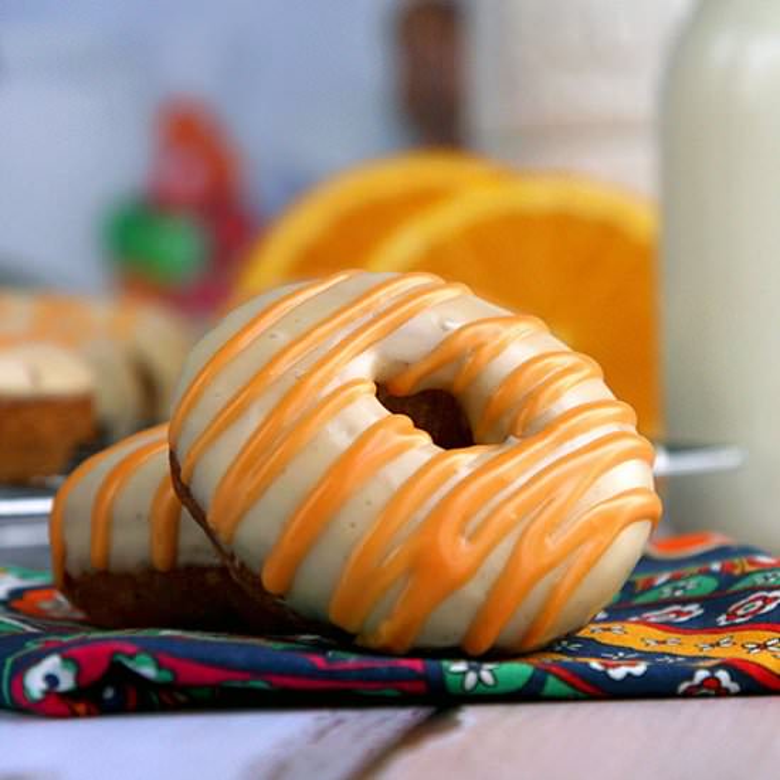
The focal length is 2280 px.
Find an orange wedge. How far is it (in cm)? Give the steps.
Pixel: (552, 268)
Edge pixels: (436, 203), (657, 325)
Apparent size = √((657 − 436)² + (325 − 203)²) = 252 px
Physical size ≈ 6.0 cm
Depth = focal length × physical size ÷ apparent size = 2280 × 6.0 ÷ 252 = 54.3 cm
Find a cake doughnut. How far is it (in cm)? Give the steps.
Pixel: (399, 485)
Edge pixels: (177, 392), (641, 541)
Apparent size = √((641 − 177)² + (541 − 392)²) = 487 px
Physical size ≈ 7.0 cm
Depth = focal length × physical size ÷ apparent size = 2280 × 7.0 ÷ 487 = 32.8 cm
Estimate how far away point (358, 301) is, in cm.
33.4
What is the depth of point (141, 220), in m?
0.791
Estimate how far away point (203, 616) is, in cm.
34.5
